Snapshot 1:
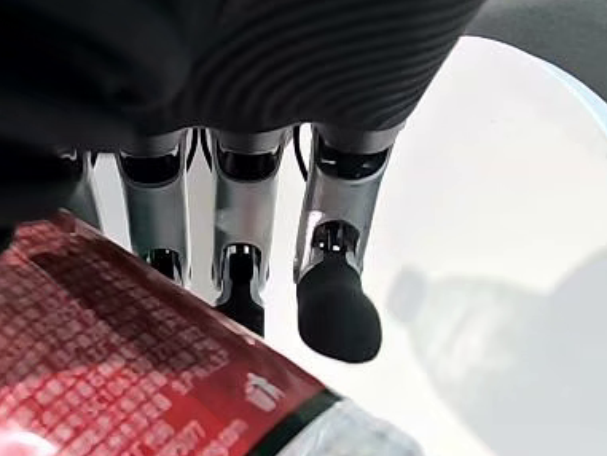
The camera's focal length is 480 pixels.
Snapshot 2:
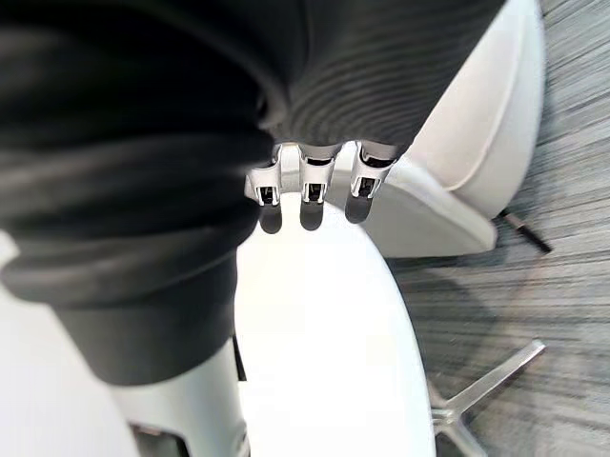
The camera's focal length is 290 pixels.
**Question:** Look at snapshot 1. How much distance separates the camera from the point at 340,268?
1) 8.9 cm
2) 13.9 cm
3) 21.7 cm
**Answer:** 2

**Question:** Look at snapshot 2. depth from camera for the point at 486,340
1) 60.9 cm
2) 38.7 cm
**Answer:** 1

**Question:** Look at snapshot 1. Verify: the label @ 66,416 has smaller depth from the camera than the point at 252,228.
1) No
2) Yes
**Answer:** 2

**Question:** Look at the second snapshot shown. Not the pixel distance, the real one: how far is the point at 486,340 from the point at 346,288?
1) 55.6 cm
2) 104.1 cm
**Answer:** 1

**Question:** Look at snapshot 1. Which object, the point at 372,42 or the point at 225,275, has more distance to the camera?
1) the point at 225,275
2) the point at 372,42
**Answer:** 1

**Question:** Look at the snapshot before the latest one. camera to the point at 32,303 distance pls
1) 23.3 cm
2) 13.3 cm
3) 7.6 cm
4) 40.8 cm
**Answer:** 3

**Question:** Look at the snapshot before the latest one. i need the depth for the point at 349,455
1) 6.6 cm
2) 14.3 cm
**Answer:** 1

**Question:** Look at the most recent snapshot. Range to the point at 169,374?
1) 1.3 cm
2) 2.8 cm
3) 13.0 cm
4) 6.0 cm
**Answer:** 4

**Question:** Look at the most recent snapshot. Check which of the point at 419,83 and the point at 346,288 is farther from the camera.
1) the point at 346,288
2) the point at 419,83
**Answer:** 1

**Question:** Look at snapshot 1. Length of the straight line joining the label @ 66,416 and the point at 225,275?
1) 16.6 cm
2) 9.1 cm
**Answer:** 2

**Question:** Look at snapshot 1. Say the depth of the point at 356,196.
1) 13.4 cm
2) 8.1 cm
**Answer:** 1

